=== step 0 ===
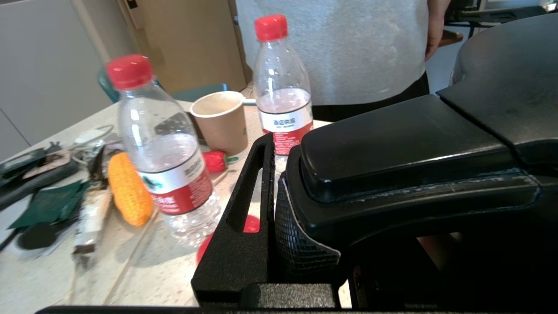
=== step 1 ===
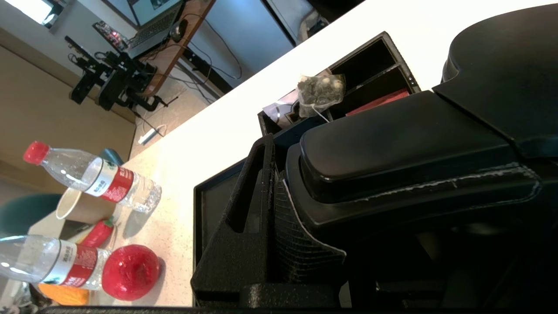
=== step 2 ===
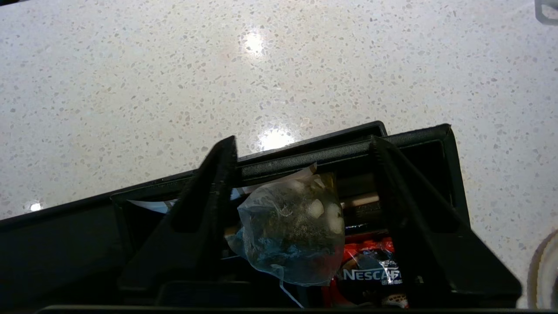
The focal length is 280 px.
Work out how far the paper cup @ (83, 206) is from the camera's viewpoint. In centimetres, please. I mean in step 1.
54.0 centimetres

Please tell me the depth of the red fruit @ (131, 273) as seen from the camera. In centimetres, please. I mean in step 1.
40.3 centimetres

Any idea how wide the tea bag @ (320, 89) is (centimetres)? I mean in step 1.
4.6 centimetres

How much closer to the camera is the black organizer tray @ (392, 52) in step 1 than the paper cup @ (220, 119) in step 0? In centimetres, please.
12.9 centimetres

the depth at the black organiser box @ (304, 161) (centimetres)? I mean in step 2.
12.8 centimetres

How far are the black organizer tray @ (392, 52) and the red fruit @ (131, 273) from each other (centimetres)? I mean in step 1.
43.6 centimetres

